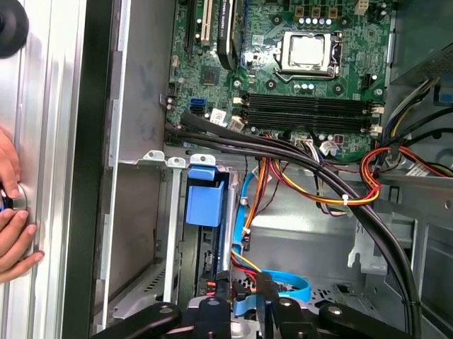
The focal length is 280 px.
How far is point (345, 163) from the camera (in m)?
0.317
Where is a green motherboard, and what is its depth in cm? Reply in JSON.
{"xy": [265, 21], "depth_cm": 32.1}
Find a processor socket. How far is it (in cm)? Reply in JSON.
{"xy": [307, 54], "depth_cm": 31.2}
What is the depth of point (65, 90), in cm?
36.9
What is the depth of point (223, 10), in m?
0.257
